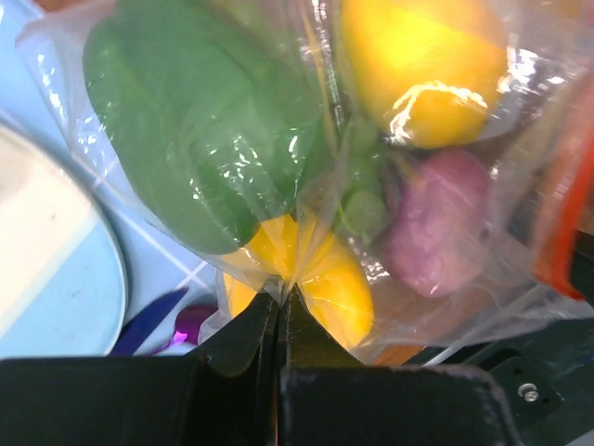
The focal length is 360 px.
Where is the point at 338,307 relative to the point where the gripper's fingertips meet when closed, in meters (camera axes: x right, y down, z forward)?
(0.024, 0.013, 0.019)

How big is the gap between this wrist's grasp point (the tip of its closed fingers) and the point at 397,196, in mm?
94

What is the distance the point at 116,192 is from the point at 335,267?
0.145 m

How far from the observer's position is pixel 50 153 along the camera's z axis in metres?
0.211

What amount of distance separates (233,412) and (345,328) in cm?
12.4

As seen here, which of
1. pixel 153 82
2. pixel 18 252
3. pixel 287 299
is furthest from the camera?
pixel 18 252

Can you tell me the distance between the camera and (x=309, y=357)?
7.3cm

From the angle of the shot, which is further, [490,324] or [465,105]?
[490,324]

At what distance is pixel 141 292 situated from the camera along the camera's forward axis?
0.246 metres

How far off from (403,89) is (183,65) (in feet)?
0.378

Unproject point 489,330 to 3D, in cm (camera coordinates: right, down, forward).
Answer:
(13.4, 7.5, 25.8)

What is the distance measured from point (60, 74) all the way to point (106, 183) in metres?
0.063

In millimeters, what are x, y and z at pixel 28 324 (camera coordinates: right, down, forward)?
(-190, 68, 248)

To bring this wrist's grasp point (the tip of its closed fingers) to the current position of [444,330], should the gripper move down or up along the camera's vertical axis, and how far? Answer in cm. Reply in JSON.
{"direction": "down", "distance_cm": 4.9}

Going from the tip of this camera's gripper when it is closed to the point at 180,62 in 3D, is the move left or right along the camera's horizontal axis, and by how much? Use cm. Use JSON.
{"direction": "left", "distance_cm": 5.7}

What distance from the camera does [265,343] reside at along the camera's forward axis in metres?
0.084

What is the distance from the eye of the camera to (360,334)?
0.172m

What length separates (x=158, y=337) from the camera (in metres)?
0.260

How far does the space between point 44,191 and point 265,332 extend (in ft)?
0.647

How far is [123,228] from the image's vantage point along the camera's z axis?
0.753 ft

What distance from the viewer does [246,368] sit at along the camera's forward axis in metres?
0.063

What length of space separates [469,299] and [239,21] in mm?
218

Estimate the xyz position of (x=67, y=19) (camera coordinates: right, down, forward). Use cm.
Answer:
(-12.3, -10.8, 18.7)

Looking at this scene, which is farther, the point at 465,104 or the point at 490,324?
the point at 490,324

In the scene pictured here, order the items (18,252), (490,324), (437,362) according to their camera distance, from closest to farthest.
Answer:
(18,252), (490,324), (437,362)

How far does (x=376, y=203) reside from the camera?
206mm
